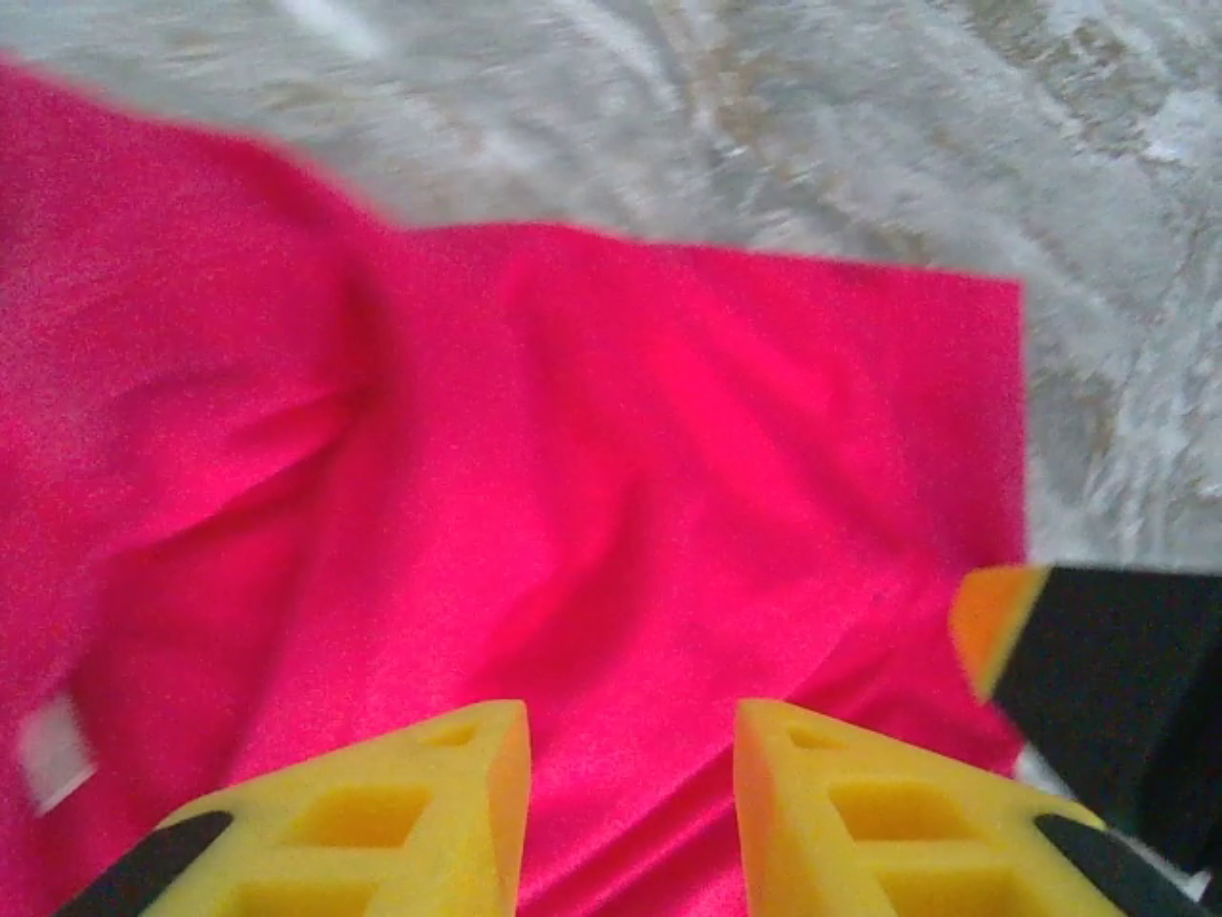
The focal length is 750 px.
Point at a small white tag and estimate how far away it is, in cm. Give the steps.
Location: (54, 749)
Endpoints: (36, 709), (67, 795)
Size in pixels = sqrt((67 - 36)^2 + (795 - 709)^2) = 91 px
Real size: about 2.0 cm
Depth = focal length * real size / size in pixels = 750 * 2.0 / 91 = 16.5 cm
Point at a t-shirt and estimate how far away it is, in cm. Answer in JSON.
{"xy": [631, 478], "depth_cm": 20.8}
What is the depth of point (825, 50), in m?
0.241
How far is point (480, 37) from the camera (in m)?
0.207
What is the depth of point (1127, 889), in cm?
5.3
